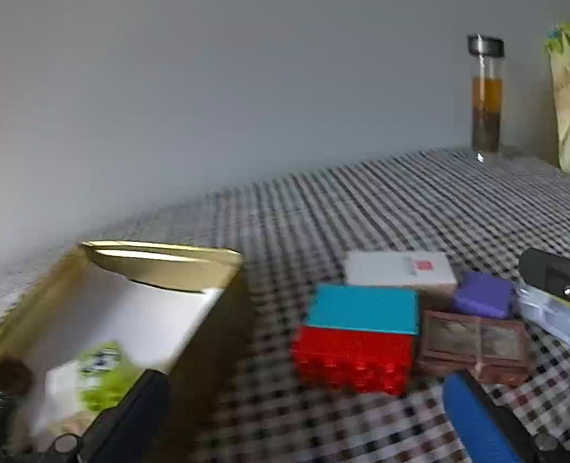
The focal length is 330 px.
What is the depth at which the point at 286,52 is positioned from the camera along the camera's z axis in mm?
398

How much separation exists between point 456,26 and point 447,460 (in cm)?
57.2

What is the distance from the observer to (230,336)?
18.5 cm

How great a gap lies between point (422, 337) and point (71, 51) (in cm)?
50.7

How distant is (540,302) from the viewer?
0.164 meters

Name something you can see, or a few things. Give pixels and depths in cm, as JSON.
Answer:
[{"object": "red brick", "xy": [350, 359], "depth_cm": 15.0}]

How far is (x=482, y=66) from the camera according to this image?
396 millimetres

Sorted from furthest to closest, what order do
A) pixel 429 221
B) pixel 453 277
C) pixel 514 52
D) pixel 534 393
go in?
pixel 514 52 > pixel 429 221 > pixel 453 277 > pixel 534 393

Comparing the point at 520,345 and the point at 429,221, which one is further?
the point at 429,221

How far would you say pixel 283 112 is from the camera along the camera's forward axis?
0.436 metres

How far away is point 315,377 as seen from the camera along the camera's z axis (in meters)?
0.165

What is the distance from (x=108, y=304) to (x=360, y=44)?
444 mm

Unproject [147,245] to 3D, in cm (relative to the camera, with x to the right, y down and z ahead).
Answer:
(-11.0, 0.8, 24.8)

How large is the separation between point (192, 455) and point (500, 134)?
0.576 meters

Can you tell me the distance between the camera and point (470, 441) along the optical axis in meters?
0.071

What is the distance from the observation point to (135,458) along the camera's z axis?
0.229 ft

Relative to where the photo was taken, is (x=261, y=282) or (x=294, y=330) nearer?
(x=294, y=330)

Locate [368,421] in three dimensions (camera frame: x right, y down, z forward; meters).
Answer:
(0.042, 0.096, 0.144)
